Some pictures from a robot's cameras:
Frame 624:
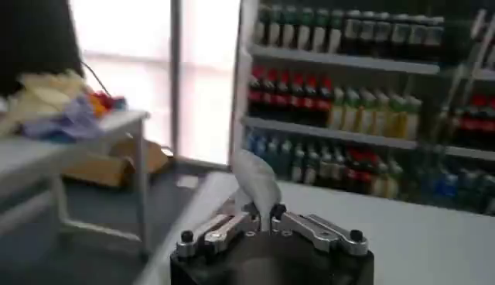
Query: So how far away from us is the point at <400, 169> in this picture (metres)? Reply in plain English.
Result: From the lens, the point at <400, 169> is about 1.31 metres away.
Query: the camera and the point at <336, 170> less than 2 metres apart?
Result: Yep
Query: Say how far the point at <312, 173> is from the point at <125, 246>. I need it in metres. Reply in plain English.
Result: The estimated distance from the point at <125, 246> to the point at <312, 173> is 1.09 metres.
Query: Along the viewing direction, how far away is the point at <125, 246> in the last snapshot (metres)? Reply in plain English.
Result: Looking through the camera, the point at <125, 246> in the last snapshot is about 1.38 metres away.
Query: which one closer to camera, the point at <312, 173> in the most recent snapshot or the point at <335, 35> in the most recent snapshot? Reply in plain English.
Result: Comparing how far the point at <312, 173> in the most recent snapshot and the point at <335, 35> in the most recent snapshot are from the camera, the nearer is the point at <335, 35> in the most recent snapshot.
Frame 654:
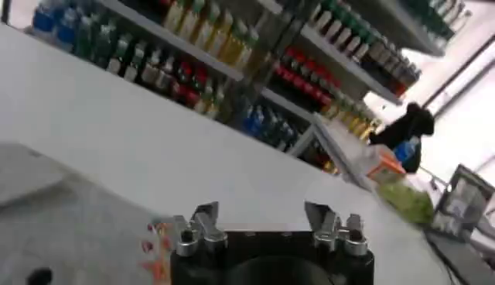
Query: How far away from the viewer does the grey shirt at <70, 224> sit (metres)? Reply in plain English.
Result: The estimated depth of the grey shirt at <70, 224> from the camera is 0.23 metres.
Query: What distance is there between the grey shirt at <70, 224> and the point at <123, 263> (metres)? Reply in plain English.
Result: The direct distance between the grey shirt at <70, 224> and the point at <123, 263> works out to 0.06 metres.
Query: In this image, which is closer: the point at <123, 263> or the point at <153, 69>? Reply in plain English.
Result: Of the point at <123, 263> and the point at <153, 69>, nearest the camera position is the point at <123, 263>.
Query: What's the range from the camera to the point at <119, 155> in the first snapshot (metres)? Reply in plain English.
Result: Along the camera's viewing axis, the point at <119, 155> in the first snapshot is 2.08 metres out.
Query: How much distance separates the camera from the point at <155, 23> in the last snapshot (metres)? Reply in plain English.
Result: The z-distance from the camera to the point at <155, 23> in the last snapshot is 1.08 metres.
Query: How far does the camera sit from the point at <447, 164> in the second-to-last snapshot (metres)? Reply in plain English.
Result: Measured from the camera, the point at <447, 164> in the second-to-last snapshot is 1.39 metres away.
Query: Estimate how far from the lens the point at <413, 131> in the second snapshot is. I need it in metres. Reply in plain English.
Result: In camera coordinates, the point at <413, 131> in the second snapshot has a depth of 1.35 metres.
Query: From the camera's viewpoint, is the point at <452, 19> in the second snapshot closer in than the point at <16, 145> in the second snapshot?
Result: Nope
